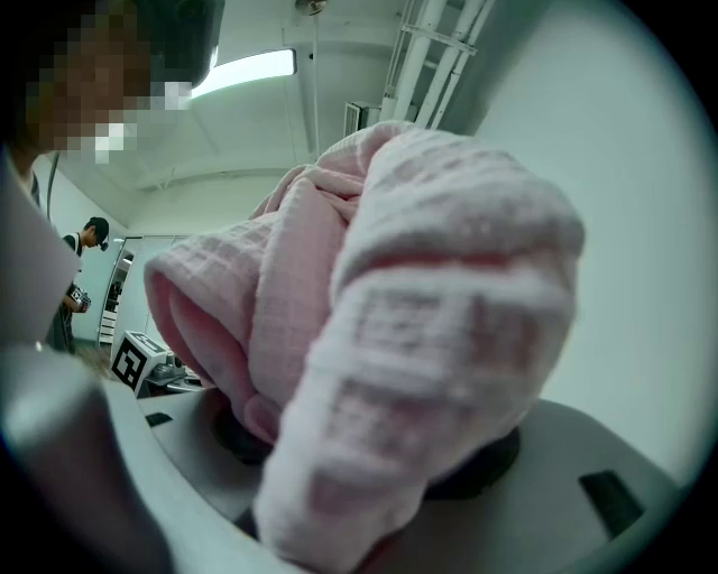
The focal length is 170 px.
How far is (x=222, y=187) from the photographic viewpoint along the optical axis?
1.937 metres

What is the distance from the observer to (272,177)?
2.124 m

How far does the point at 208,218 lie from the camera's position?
70.95 inches

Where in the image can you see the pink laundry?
[415,326]

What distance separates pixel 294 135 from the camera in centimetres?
159.9
